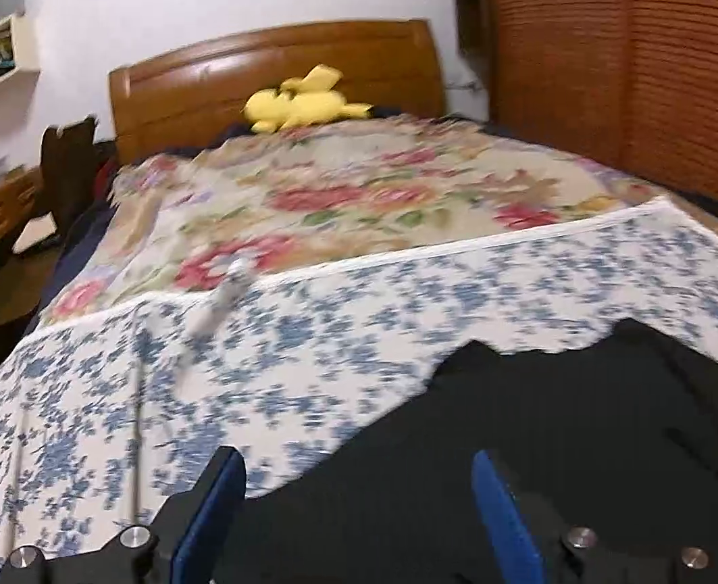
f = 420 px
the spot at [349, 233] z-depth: 67.9 centimeters
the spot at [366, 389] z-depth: 36.7 centimeters
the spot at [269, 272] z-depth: 58.0 centimeters
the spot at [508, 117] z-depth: 142.1 centimeters
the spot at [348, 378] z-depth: 38.4 centimeters
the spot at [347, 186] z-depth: 93.6 centimeters
